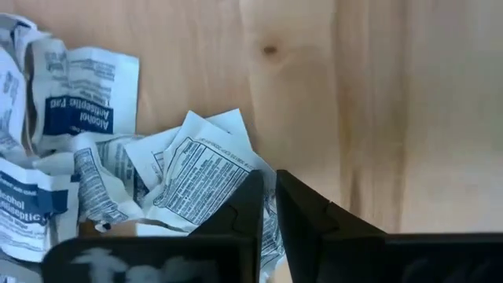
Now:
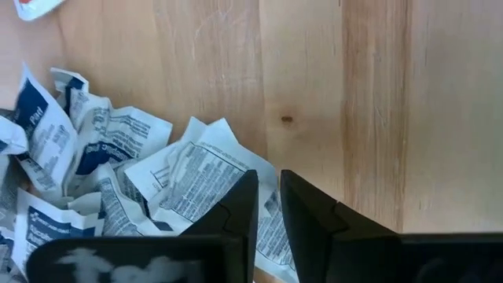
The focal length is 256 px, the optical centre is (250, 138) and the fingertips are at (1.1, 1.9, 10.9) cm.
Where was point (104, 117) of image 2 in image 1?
[63, 64]
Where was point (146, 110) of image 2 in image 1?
[107, 48]
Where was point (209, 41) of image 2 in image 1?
out of view
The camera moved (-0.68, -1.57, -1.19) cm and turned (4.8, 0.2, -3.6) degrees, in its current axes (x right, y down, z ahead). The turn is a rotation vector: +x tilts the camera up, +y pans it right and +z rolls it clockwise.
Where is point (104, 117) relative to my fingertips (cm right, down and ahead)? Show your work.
Match in image 1: (63, 64)
Lens distortion: small
Corrected for the turn = (63, 64) rotated by (-4.8, -0.2, 3.6) degrees = (70, 75)
Shift in y = 75 − 117 = -42 px
Pixels from centre = 75 − 138 = -63 px
Depth = (focal length × move down − pixels from centre × move ahead) / shift = (256 × (-1.57) − (-63) × (-1.19)) / (-42) = (-401.92 − 74.97) / (-42) = -476.89 / (-42) = 11.4 cm
Right of the camera = (x − centre x) × depth / focal length = (104 − 250) × 11.4 / 256 = -6.5 cm
Down from the camera = (y − centre y) × depth / focal length = (117 − 138) × 11.4 / 256 = -0.9 cm
Offset = (right, down, depth) − fingertips = (-6.5, -0.9, 11.4) − (1.1, 1.9, 10.9) = (-7.6, -2.8, 0.5) cm
Between the fingers? no
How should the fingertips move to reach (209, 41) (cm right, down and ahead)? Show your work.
Match in image 1: out of view, so can't triangulate
Depth ≈ 10.5 cm
Right of the camera = (x − centre x) × depth / focal length = (209 − 250) × 10.5 / 256 = -1.7 cm
Down from the camera = (y − centre y) × depth / focal length = (41 − 138) × 10.5 / 256 = -4.0 cm
Offset = (right, down, depth) − fingertips = (-1.7, -4.0, 10.5) − (1.1, 1.9, 10.9) = (-2.8, -5.9, -0.4) cm
Between the fingers? no
